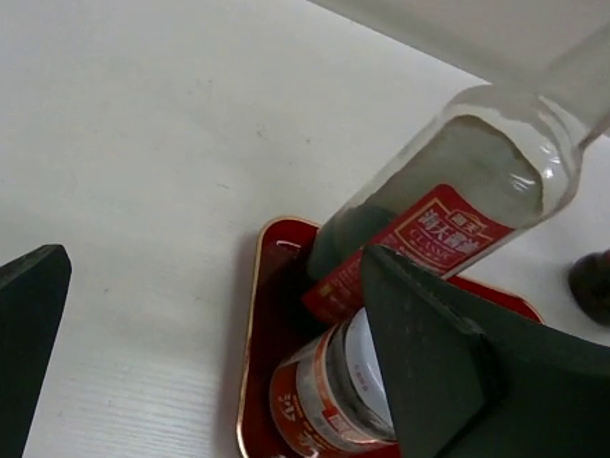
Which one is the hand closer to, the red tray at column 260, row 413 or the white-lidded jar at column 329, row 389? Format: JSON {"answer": "white-lidded jar"}
